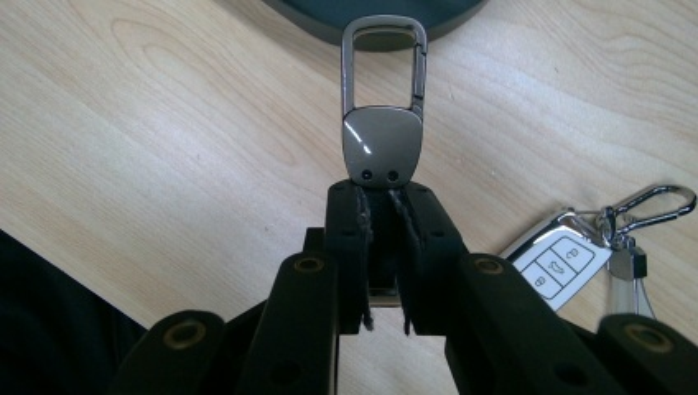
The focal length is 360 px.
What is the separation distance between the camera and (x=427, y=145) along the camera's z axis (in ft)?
0.64

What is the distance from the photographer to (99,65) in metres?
0.20

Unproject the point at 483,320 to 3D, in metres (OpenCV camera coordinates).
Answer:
(0.023, 0.021, 0.061)

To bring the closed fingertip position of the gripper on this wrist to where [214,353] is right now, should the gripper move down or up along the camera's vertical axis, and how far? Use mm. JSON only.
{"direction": "down", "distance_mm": 17}

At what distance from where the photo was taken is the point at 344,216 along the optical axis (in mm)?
88

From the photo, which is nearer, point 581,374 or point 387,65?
point 581,374

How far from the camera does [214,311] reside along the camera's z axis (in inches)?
8.30

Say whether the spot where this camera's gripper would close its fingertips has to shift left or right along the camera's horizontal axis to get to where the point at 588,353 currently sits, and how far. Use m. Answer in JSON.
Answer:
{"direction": "right", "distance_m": 0.026}

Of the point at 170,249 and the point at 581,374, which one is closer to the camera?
the point at 581,374

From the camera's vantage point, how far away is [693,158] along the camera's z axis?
0.626ft

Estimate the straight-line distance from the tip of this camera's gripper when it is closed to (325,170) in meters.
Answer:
0.09

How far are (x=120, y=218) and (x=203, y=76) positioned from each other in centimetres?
9.5

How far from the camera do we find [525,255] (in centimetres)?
18.6

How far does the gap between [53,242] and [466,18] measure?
0.860 ft

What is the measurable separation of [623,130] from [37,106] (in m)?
0.32

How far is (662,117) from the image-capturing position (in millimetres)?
189

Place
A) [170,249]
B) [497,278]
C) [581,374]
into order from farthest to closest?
1. [170,249]
2. [497,278]
3. [581,374]

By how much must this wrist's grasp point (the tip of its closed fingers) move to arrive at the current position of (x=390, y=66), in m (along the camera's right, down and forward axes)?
(0.014, -0.076, 0.078)

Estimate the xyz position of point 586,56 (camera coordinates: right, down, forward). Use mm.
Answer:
(125, -74, 186)

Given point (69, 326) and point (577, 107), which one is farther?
point (69, 326)

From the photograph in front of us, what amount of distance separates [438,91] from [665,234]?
149 mm

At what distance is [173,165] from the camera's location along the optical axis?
20.1 cm

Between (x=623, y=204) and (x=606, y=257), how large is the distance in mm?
34

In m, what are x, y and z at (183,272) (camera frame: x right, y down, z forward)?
(-0.096, 0.044, 0.209)

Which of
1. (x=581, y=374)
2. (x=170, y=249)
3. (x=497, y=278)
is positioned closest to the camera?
(x=581, y=374)

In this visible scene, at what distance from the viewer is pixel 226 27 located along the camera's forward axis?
191 mm

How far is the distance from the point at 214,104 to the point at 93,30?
0.253ft
